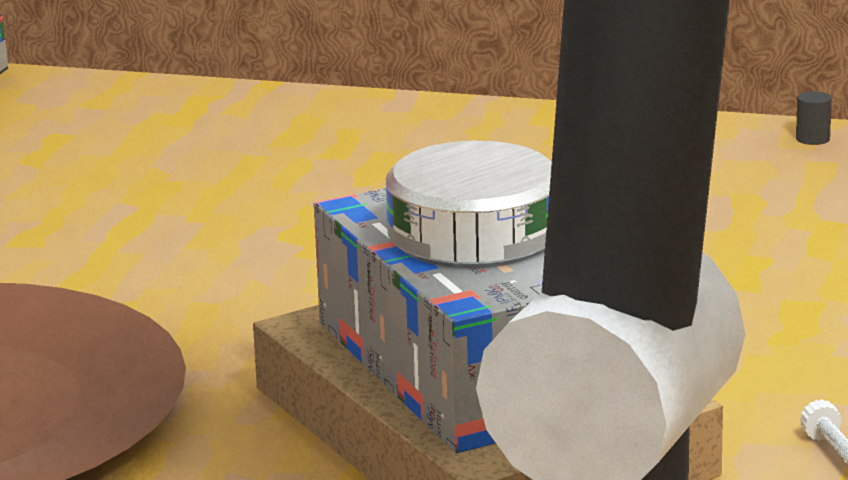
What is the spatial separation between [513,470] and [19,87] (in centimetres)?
72.9

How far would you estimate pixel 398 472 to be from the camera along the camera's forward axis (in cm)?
116.0

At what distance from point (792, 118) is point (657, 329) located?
0.714m

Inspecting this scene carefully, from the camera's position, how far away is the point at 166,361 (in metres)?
1.284

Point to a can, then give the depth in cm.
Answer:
(469, 203), 114.1 cm

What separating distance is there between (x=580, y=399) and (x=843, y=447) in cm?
28.1

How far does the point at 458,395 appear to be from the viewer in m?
1.119

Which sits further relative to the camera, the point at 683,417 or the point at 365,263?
the point at 365,263

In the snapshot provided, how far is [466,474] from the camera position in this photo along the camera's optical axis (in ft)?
3.650

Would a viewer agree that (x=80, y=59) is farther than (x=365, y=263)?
Yes

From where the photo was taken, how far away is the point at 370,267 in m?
1.182

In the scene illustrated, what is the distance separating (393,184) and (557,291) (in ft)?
0.757

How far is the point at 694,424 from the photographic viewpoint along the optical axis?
45.78 inches

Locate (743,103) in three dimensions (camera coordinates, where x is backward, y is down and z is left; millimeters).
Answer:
(-2015, -113, -264)

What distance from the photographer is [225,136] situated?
162.8 cm

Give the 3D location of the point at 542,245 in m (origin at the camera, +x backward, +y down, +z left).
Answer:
(-1.162, 0.003, -0.057)

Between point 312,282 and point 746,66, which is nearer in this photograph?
point 312,282

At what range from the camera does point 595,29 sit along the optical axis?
896 mm
